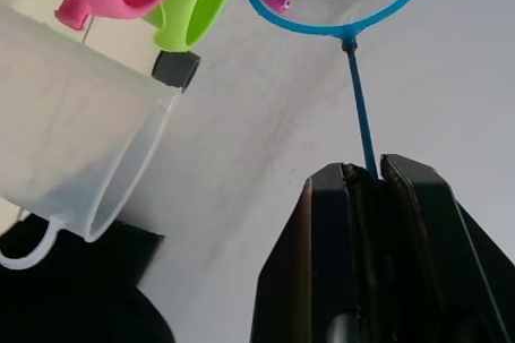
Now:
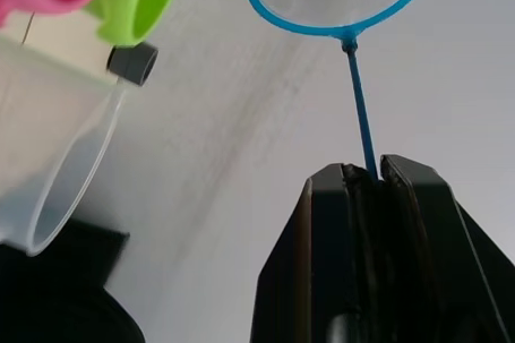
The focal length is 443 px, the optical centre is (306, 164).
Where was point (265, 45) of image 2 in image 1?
[303, 57]
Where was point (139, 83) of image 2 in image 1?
[182, 89]
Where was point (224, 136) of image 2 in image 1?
[260, 144]
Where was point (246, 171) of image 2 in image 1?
[279, 179]
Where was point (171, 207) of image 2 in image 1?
[205, 212]
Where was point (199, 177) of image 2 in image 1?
[234, 183]
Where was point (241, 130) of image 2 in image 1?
[276, 139]
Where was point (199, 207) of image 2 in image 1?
[233, 213]
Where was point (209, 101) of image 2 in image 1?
[247, 109]
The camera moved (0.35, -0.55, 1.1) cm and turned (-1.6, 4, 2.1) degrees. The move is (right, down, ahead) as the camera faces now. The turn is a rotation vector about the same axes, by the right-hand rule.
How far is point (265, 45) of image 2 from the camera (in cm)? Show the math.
Same point in image 1: (303, 57)
Lens distortion: small
Without the rotation = (303, 57) rotated by (1.6, -4, -2.1) degrees = (268, 44)
Parallax in x = 268 - 265 = 3 px, too small to triangulate
Depth by eye ≈ 75.3 cm
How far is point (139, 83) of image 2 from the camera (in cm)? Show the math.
Same point in image 1: (182, 89)
Lens distortion: small
Without the rotation = (182, 89) rotated by (1.6, -4, -2.1) degrees = (144, 80)
Parallax in x = 144 - 139 = 5 px, too small to triangulate
Depth by eye ≈ 62.8 cm
